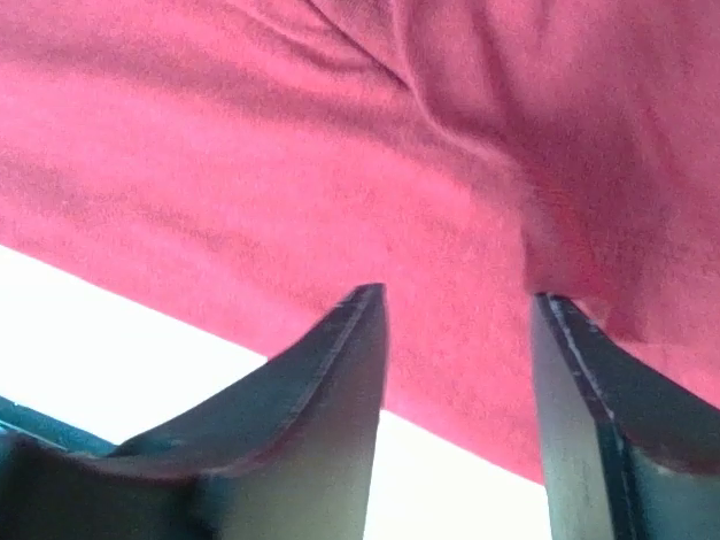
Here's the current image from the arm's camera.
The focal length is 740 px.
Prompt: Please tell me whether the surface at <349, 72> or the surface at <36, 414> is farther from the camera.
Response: surface at <36, 414>

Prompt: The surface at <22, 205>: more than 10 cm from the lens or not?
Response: Yep

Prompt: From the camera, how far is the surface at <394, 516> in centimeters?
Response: 25.6

